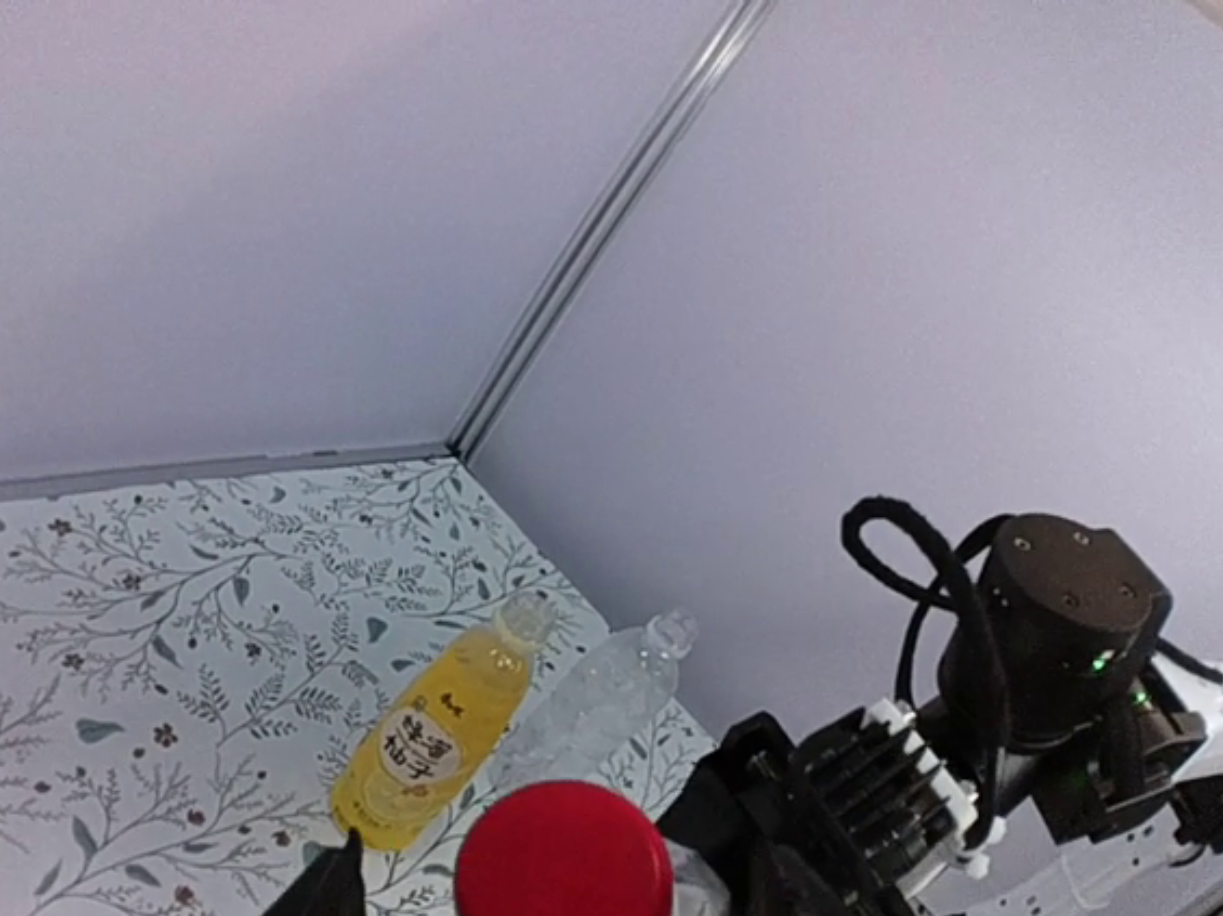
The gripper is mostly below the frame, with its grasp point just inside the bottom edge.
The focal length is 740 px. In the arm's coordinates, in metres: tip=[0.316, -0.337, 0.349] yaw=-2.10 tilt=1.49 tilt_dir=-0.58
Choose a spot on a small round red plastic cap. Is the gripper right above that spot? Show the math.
Small round red plastic cap: pixel (566, 871)
Where the gripper would land: (558, 884)
Offset right in the picture ≈ -0.001 m
Offset up in the picture ≈ -0.001 m
Picture right, in the arm's axes = (cos(yaw), sin(yaw)) = (cos(-2.10), sin(-2.10)) = (-0.505, -0.863)
Picture up, in the arm's axes = (-sin(yaw), cos(yaw)) = (0.863, -0.505)
Move = offset right × picture right + offset up × picture up = -0.001 × (-0.505, -0.863) + (-0.001) × (0.863, -0.505) = (0.000, 0.001) m
Goal = tip + move = (0.316, -0.337) + (0.000, 0.001) = (0.316, -0.336) m
Distance to move = √(0.000² + 0.001²) = 0.001 m
Lined up (within 0.02 m)? 0.001 < 0.02, so yes
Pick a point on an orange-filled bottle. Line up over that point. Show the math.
Orange-filled bottle: pixel (444, 724)
Where the gripper would land: (558, 884)
Offset right in the picture ≈ 0.056 m (as if seen from straight overhead; perspective puts the point's pixel left of the landing spot)
Offset up in the picture ≈ 0.213 m
Picture right, in the arm's axes = (cos(yaw), sin(yaw)) = (cos(-2.10), sin(-2.10)) = (-0.505, -0.863)
Picture up, in the arm's axes = (-sin(yaw), cos(yaw)) = (0.863, -0.505)
Move = offset right × picture right + offset up × picture up = 0.056 × (-0.505, -0.863) + 0.213 × (0.863, -0.505) = (0.156, -0.156) m
Goal = tip + move = (0.316, -0.337) + (0.156, -0.156) = (0.472, -0.493) m
Distance to move = √(0.156² + (-0.156)²) = 0.221 m
Lined up before the move (within 0.02 m)? 0.221 ≥ 0.02, so no
